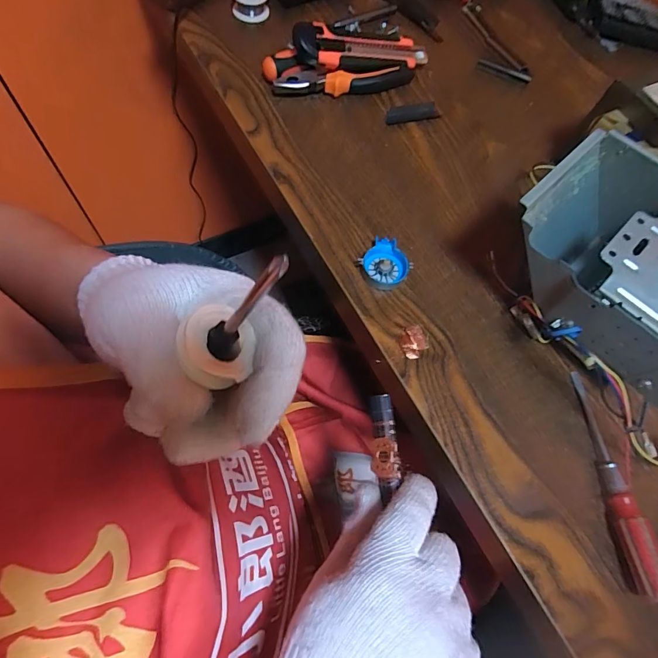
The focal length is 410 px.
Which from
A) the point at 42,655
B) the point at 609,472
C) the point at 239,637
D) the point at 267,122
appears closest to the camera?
the point at 42,655

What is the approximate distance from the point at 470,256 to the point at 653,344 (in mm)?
158

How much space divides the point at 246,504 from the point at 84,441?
0.123 metres

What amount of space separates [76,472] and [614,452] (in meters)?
0.363

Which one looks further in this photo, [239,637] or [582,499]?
[582,499]

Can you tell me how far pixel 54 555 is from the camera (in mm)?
196

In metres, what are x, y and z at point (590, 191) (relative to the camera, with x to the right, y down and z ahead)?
(0.194, -0.102, 0.303)

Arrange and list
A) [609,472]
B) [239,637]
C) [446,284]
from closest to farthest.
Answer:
[239,637] → [609,472] → [446,284]

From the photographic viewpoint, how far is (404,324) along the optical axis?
1.116ft

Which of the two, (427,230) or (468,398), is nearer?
(468,398)

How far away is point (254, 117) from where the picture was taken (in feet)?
1.403

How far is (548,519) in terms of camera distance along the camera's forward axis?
286mm

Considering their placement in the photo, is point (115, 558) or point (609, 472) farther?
point (609, 472)

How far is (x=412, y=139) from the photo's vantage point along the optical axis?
1.411ft

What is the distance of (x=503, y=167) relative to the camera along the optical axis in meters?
0.419

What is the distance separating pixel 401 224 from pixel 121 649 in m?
0.355

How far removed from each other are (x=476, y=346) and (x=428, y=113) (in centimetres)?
26.5

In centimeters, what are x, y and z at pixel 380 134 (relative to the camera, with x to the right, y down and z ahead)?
(5.4, -20.3, 42.7)

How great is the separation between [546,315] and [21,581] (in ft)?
1.139

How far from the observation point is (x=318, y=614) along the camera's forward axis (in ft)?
0.690

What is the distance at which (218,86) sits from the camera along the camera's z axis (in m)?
0.435

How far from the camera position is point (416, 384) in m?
0.319

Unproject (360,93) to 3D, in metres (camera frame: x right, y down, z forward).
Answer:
(0.034, -0.257, 0.446)
